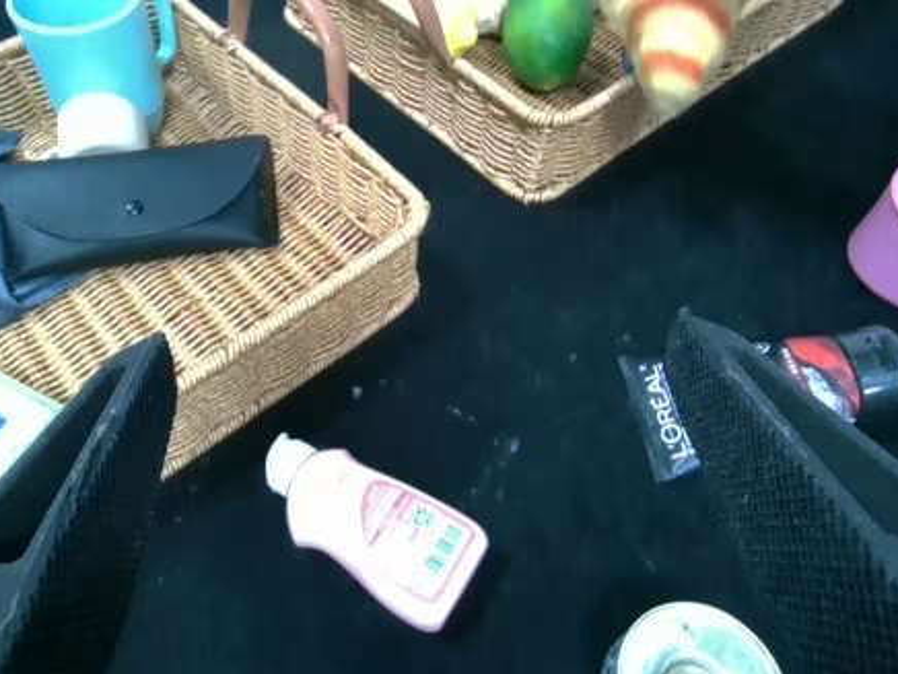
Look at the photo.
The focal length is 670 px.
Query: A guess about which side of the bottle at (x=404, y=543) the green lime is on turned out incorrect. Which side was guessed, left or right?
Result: left
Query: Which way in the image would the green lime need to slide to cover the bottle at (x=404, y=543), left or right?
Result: left
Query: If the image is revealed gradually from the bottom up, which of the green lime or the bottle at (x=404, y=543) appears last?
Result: the green lime
